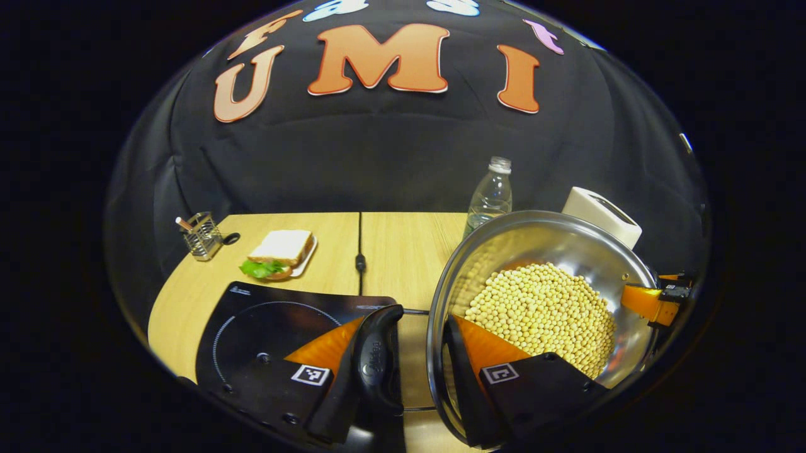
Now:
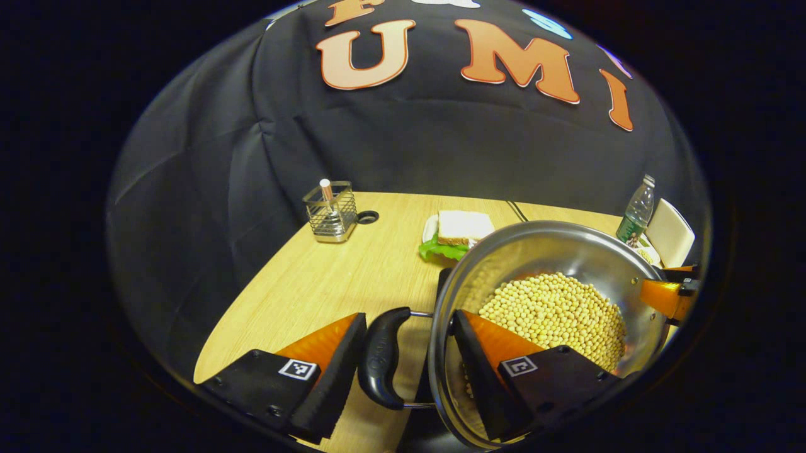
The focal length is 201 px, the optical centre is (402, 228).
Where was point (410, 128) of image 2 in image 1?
[272, 149]
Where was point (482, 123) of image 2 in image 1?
[329, 132]
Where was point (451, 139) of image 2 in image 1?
[304, 153]
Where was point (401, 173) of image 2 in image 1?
[272, 191]
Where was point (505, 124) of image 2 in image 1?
[352, 128]
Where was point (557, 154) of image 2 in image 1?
[421, 147]
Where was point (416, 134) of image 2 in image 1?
[276, 154]
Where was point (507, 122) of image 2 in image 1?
[354, 125]
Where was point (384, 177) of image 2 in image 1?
[261, 197]
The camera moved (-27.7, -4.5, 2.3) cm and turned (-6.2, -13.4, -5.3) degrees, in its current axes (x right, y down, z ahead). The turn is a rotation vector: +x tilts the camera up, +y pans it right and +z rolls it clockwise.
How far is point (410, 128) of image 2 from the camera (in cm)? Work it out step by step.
Same point in image 1: (272, 149)
Lens distortion: too large to triangulate
Estimated depth ~ 49.9 cm
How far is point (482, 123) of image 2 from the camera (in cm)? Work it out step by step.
Same point in image 1: (329, 132)
Lens distortion: too large to triangulate
Estimated depth ~ 44.6 cm
